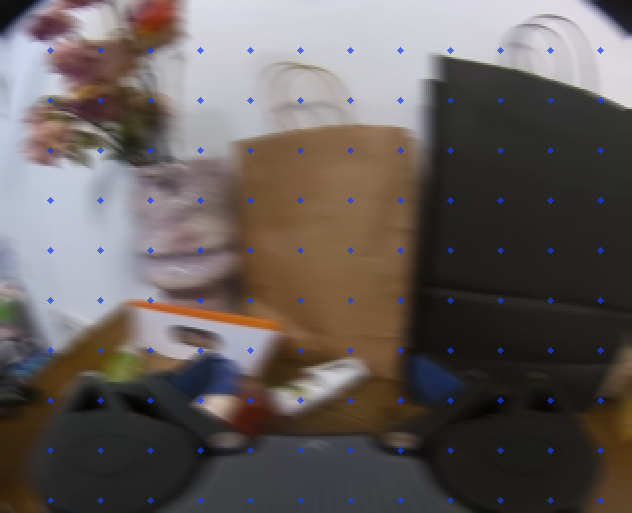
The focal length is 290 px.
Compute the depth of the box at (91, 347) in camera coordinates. 11.0 inches
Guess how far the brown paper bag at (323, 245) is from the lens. 12.1 inches
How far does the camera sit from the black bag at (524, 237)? 7.9 inches
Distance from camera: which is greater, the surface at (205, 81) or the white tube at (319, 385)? The surface at (205, 81)
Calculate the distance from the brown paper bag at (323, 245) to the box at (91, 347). 12.3 inches
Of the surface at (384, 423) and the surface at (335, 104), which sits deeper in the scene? The surface at (335, 104)
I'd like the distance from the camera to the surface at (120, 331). 13.0 inches
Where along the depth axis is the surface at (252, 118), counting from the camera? 13.7 inches
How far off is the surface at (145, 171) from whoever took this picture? 10.6 inches
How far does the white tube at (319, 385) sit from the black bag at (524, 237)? 9.3 inches
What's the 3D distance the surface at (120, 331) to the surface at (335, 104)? 16.0 inches
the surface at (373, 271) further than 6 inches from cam Yes
